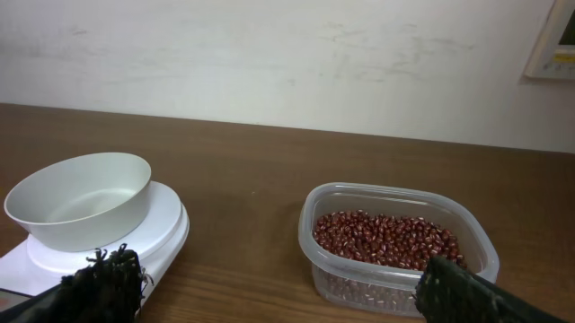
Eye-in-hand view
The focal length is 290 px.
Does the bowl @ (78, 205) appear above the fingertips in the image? Yes.
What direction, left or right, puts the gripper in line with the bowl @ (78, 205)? Left.
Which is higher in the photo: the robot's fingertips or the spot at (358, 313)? The robot's fingertips.
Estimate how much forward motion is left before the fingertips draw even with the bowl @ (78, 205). Approximately 19.4 cm.
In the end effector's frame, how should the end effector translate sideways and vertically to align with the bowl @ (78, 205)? 22.7 cm left, 10.4 cm down.
